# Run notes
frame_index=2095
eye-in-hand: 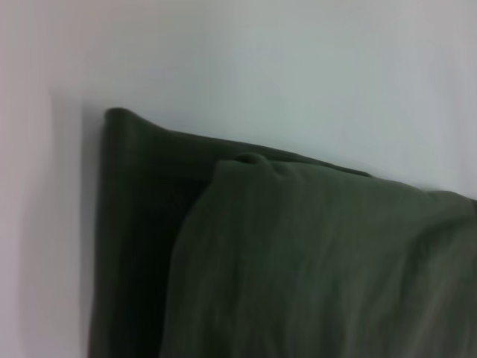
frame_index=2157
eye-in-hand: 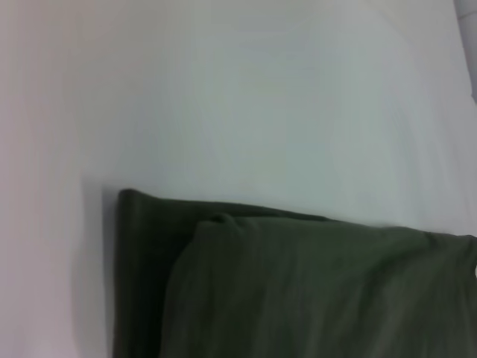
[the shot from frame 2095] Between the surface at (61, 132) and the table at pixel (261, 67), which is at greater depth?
table at pixel (261, 67)
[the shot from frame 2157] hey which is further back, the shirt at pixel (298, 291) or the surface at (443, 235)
surface at (443, 235)
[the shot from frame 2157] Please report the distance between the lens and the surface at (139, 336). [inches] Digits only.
8.6
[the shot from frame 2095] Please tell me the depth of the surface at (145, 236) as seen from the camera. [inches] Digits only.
6.6
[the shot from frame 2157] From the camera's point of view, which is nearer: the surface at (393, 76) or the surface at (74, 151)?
surface at (74, 151)
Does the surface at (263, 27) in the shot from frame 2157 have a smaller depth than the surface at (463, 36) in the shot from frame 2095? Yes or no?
yes
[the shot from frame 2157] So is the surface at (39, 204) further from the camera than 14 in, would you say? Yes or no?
no
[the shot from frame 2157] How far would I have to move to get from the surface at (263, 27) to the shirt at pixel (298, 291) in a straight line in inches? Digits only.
8.4
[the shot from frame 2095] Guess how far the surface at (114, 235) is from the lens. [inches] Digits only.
6.2
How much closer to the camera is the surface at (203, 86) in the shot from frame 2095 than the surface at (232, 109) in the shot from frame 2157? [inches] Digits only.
4.6
